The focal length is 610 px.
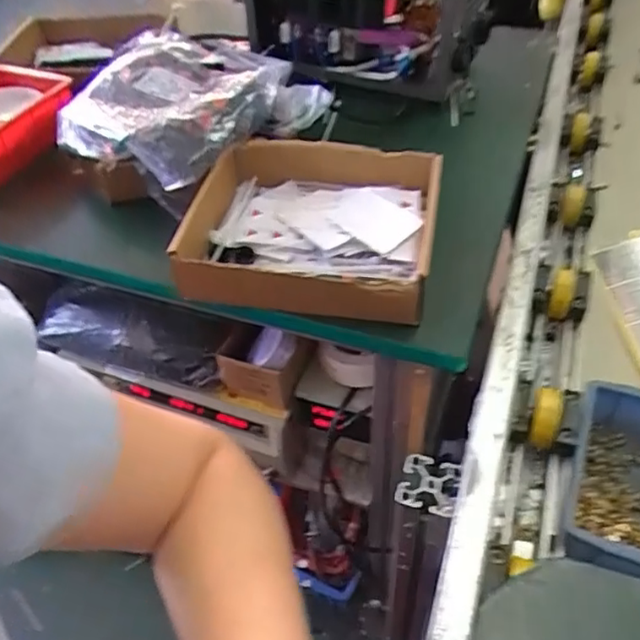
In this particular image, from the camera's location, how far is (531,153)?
0.69 m

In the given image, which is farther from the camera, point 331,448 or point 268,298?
point 331,448

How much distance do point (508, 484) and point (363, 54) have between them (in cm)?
56.5

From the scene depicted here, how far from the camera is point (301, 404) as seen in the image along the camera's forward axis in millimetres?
748

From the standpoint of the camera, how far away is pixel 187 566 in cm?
30.2

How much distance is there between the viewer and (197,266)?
502mm

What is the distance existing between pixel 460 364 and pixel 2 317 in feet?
1.16

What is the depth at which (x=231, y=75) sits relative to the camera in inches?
26.71

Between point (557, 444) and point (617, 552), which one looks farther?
point (557, 444)

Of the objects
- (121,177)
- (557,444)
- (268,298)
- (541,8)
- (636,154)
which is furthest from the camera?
(541,8)

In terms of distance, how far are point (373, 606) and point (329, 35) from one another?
929 millimetres

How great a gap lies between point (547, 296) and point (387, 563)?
486 millimetres

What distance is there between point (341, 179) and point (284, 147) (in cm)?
6.6

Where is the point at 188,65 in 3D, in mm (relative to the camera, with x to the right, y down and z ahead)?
(-145, -281, 670)

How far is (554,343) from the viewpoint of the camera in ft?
1.85

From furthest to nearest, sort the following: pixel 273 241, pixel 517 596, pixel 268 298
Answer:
pixel 273 241, pixel 268 298, pixel 517 596

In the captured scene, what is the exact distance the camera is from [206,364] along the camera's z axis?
0.74 metres

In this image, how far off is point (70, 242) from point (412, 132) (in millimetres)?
441

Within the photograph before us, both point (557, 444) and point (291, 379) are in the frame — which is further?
point (291, 379)

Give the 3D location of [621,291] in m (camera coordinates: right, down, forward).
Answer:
(0.307, -0.029, 0.617)

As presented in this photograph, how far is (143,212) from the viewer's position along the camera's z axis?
64.6 centimetres

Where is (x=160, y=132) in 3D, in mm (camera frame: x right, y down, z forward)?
(-148, -175, 566)

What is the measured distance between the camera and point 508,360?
0.47 m
